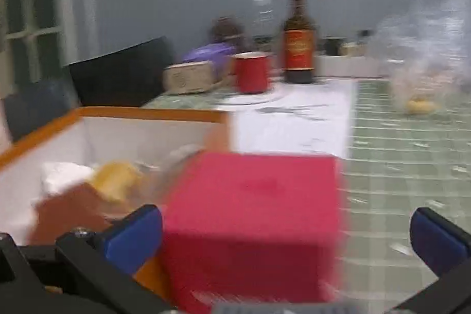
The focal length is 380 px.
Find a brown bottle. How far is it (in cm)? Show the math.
Pixel: (297, 32)
Edge pixels: (283, 35), (315, 35)
Size in the image = 315 - 283 = 32 px
Real size ~ 8.1 cm
Distance from the camera = focal length * real size / size in the image = 380 * 8.1 / 32 = 96.2 cm
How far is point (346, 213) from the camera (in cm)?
43.5
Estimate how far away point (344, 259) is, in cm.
35.5
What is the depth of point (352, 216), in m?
0.426
